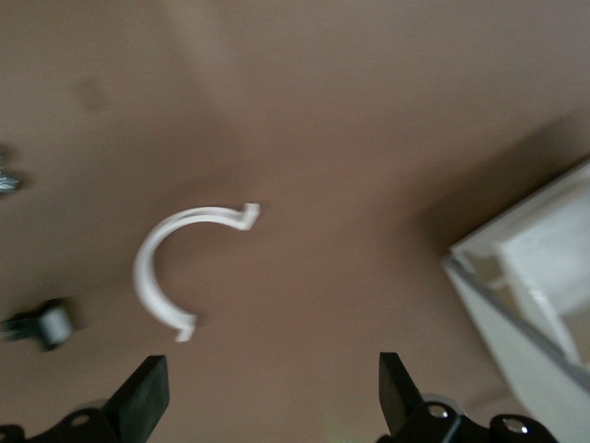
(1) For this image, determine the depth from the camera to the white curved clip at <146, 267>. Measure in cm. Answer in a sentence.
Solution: Measured from the camera, the white curved clip at <146, 267> is 41.5 cm away.
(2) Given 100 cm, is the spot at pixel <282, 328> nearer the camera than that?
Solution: yes
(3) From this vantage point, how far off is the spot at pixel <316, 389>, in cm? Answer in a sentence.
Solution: From the lens, the spot at pixel <316, 389> is about 55.6 cm away.
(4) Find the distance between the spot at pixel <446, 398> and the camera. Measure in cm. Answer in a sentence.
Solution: The camera is separated from the spot at pixel <446, 398> by 61.8 cm.
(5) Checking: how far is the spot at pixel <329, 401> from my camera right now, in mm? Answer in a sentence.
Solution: The camera is separated from the spot at pixel <329, 401> by 572 mm.
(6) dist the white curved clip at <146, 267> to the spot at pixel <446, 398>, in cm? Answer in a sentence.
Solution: The vector from the white curved clip at <146, 267> to the spot at pixel <446, 398> has a length of 54.3 cm.
